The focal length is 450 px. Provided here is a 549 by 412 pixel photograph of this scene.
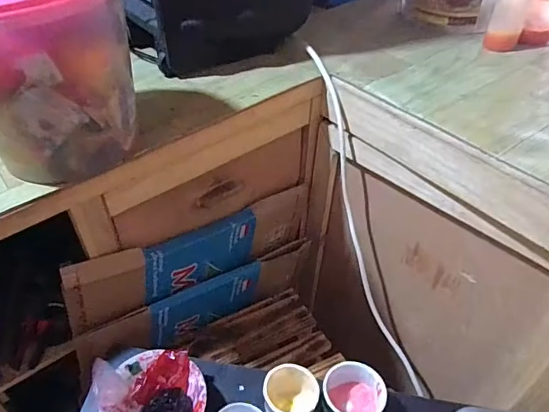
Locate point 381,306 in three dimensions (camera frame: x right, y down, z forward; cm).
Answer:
(22.4, 21.9, 99.1)

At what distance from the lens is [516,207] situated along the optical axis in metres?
0.66

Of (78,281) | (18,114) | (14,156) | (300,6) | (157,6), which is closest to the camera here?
(18,114)

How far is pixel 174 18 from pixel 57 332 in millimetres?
591

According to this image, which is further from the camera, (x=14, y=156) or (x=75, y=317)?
(x=75, y=317)

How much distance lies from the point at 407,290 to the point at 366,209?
0.18 m

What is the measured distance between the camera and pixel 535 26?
91.5cm

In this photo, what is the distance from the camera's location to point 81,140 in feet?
1.91

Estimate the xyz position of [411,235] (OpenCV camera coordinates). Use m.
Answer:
(0.251, 0.059, 0.878)

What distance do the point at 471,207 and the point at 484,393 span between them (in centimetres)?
39.0

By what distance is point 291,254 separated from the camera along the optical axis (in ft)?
3.35

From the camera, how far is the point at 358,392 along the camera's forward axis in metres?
0.69

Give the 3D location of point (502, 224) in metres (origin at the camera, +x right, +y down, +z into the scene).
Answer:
(0.327, 0.030, 0.700)

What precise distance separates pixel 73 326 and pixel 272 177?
0.47 meters

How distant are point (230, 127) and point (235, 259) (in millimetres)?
281

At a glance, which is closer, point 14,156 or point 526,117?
point 14,156

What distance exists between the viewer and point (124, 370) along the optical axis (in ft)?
2.19

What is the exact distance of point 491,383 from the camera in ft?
2.81

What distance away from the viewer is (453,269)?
834 mm

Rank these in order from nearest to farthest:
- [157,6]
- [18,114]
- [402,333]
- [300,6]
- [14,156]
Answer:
1. [18,114]
2. [14,156]
3. [157,6]
4. [300,6]
5. [402,333]

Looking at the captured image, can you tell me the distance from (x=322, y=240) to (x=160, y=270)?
1.356 feet

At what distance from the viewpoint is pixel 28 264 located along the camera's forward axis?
803 mm

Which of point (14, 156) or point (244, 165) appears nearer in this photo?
point (14, 156)
